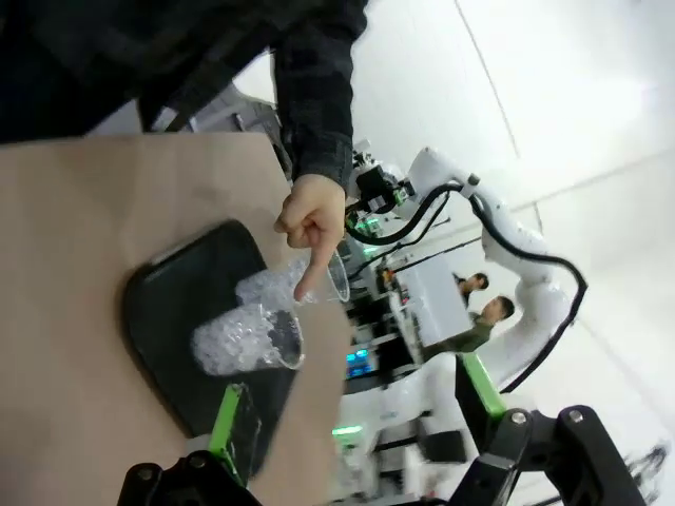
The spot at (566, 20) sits two hundred seventy-five centimetres from the camera.
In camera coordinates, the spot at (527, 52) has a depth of two hundred ninety-six centimetres.
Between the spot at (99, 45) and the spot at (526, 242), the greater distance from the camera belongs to the spot at (526, 242).
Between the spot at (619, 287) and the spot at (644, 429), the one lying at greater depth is the spot at (619, 287).
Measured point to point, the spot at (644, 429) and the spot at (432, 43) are three hundred sixty-nine centimetres apart.
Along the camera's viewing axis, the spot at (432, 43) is three hundred seven centimetres out.
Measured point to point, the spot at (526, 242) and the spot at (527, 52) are three hundred twenty-four centimetres apart.
